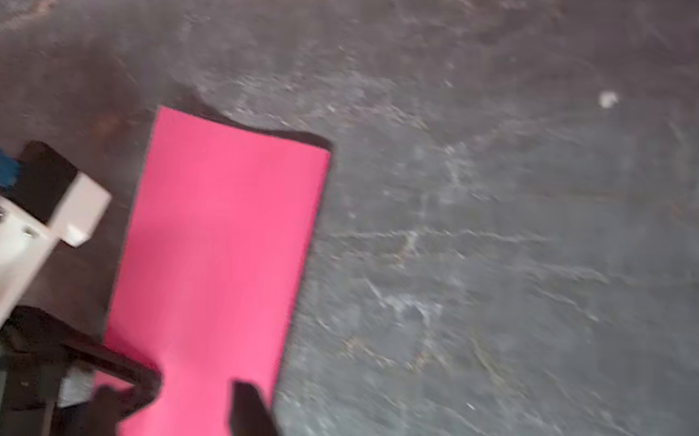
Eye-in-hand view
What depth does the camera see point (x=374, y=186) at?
30.8 cm.
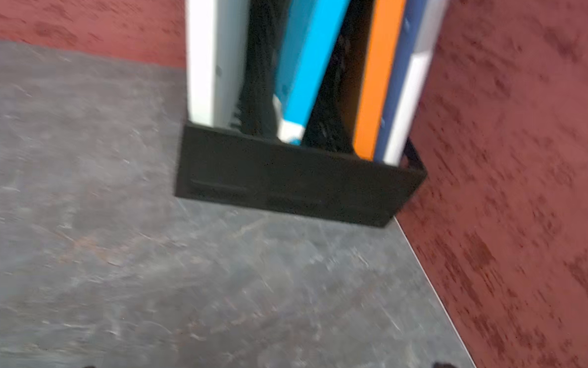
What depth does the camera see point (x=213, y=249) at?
31.0 cm.
